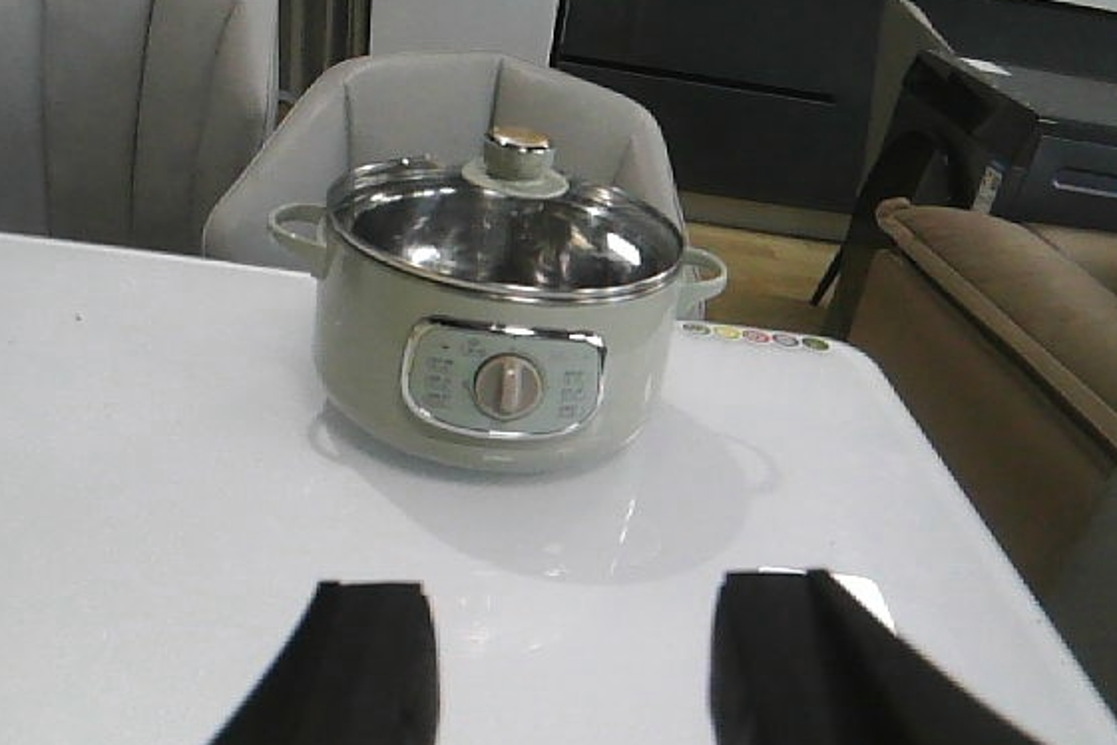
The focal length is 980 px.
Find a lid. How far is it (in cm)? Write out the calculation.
Pixel: (536, 236)
Endpoints: (337, 182), (682, 245)
Size in pixels = √((682 − 337)² + (245 − 182)²) = 351 px
Physical size ≈ 23.2 cm
Depth = focal length × physical size / size in pixels = 980 × 23.2 / 351 = 64.8 cm
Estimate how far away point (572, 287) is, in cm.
57.5
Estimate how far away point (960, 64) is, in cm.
202.8
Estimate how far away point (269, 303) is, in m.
0.804
